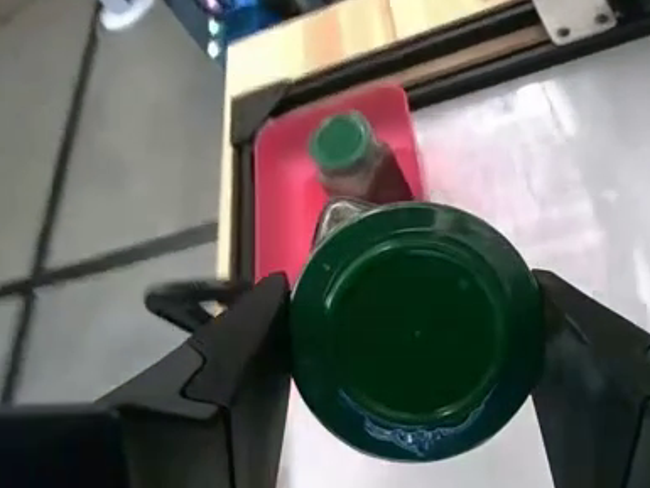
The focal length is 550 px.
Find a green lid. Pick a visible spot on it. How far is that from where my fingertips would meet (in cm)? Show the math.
Where the fingertips would meet: at (403, 303), depth ~ 11.0 cm
Green lid: at (419, 318), depth ~ 9.3 cm
Forward = object depth - fingertip depth = 9.3 - 11.0 = -1.7 cm
Right of the fingertips ~ 0.1 cm
Down from the fingertips ~ 0.0 cm
Distance = sqrt(forward**2 + right**2 + down**2) = sqrt((-1.7)**2 + 0.1**2 + 0.0**2) = 1.7 cm
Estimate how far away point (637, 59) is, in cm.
43.5
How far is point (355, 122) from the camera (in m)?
0.354
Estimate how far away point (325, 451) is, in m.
0.370
